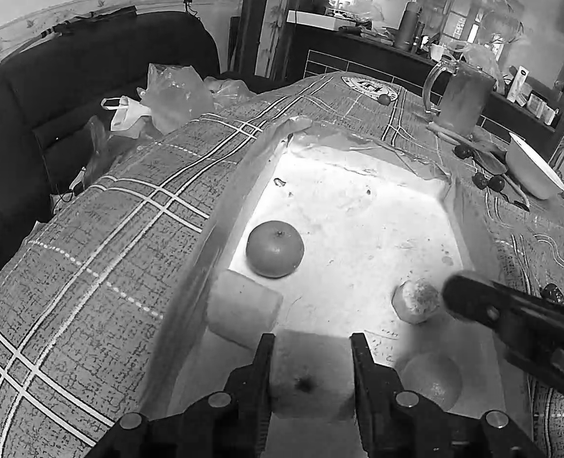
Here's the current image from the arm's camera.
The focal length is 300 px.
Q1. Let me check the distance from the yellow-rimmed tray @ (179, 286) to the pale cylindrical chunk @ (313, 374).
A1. 0.067 m

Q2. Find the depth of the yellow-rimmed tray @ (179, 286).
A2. 0.122 m

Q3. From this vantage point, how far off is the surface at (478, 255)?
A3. 0.199 m

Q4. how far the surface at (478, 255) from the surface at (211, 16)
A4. 1.626 m

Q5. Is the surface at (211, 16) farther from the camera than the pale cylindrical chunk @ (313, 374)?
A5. Yes

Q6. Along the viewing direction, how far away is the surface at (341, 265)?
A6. 0.202 m

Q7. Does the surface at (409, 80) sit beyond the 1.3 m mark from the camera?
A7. No

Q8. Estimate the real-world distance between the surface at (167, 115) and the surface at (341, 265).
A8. 0.595 m

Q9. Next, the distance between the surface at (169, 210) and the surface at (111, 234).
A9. 0.047 m

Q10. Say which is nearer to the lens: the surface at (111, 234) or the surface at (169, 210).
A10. The surface at (111, 234)

